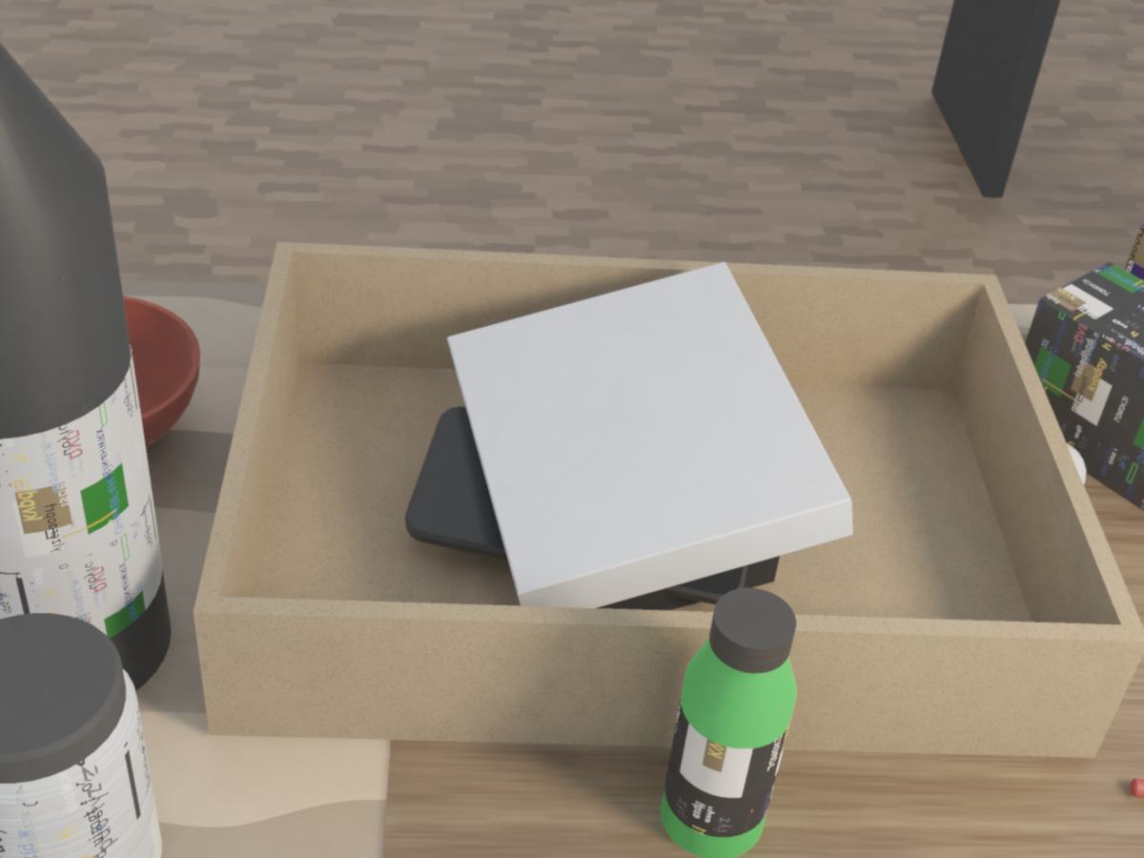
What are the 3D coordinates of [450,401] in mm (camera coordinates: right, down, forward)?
(-65, -14, 809)

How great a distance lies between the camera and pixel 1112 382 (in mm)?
770

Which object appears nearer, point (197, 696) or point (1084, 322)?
point (197, 696)

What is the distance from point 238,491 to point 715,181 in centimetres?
196.0

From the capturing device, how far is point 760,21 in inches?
118.00

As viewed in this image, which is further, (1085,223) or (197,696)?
(1085,223)

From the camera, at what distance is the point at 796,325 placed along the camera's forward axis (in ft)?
2.68

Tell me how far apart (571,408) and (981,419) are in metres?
0.24

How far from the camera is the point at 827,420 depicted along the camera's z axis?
819 millimetres

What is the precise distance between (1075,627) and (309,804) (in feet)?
1.04

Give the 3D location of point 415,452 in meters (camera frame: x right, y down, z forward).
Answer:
(-0.080, 0.012, 0.776)

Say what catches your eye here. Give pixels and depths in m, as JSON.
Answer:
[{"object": "box", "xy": [643, 442], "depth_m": 0.677}]

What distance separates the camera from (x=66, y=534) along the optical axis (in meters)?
0.57

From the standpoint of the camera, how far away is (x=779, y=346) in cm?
82.6

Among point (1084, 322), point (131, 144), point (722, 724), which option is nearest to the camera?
point (722, 724)

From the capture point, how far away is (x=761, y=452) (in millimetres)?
661

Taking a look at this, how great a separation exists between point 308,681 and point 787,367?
1.129 feet

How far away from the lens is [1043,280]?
2.35 metres
